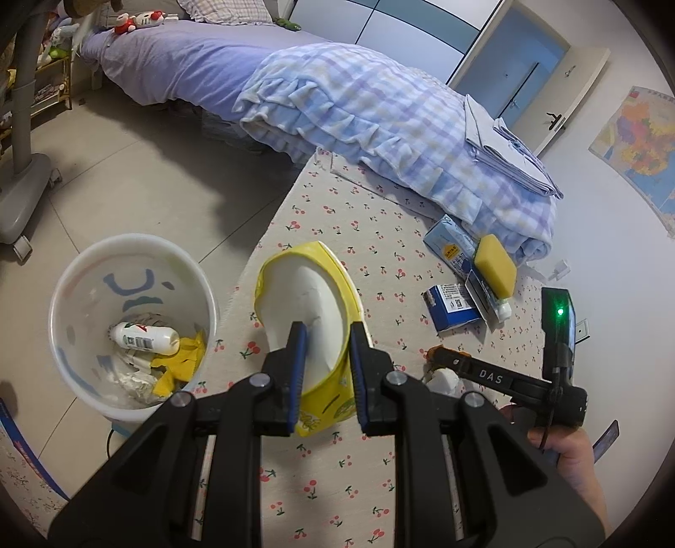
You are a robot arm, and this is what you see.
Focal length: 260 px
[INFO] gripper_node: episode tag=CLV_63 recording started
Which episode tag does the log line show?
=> The episode tag is CLV_63.
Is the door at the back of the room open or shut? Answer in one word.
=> Open
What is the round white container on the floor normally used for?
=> Holding rubbish
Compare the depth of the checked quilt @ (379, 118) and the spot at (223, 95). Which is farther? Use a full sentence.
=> Out of the checked quilt @ (379, 118) and the spot at (223, 95), the one further from the camera is the spot at (223, 95).
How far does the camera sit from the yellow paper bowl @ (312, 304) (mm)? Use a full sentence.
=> Measured from the camera, the yellow paper bowl @ (312, 304) is 128 mm away.
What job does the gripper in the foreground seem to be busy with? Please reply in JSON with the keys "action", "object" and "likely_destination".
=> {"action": "throwing away", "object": "yellow and white paper bowl", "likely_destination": "white bin"}
